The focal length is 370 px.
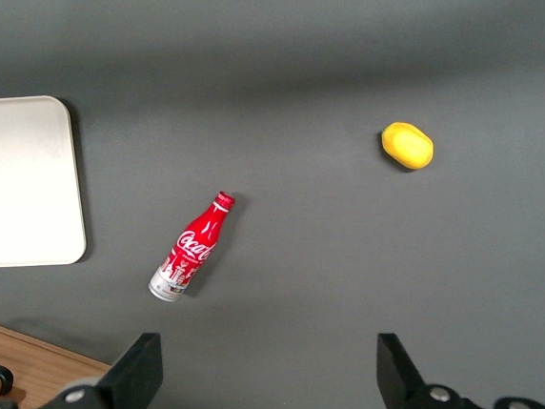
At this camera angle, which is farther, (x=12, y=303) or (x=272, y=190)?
(x=12, y=303)

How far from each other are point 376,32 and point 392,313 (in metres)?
0.440

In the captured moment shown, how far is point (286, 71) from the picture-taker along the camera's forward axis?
1.836 ft

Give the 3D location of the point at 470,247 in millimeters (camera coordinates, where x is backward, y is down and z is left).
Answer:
(-571, 69, -317)

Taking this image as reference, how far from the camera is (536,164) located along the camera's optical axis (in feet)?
1.803

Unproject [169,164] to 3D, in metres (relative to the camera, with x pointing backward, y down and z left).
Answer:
(-0.590, -0.063, 0.163)

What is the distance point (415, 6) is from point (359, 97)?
154 millimetres

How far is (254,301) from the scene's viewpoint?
60.6 centimetres

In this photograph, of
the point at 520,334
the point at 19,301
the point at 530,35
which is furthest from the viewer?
the point at 19,301

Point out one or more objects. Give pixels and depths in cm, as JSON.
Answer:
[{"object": "cabinet", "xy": [36, 376], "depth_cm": 56.4}]

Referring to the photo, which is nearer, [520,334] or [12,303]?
[520,334]

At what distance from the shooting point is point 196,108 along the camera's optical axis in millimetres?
576

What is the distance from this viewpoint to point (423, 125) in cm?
55.5

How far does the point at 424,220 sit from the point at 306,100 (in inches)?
10.40

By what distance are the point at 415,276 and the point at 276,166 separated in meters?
0.287

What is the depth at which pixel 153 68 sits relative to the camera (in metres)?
0.573

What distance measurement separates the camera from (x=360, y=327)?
0.599 meters

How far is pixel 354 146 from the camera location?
0.566 metres
